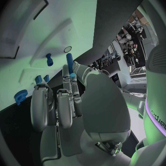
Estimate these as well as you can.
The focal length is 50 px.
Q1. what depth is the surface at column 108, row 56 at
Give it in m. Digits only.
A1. 1.255

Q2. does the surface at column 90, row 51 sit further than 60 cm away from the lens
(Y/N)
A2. N

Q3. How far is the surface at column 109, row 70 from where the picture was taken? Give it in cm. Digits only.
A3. 132.5

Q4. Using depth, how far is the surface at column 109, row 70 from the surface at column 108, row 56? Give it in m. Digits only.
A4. 0.310

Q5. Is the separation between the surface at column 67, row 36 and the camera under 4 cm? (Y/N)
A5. N

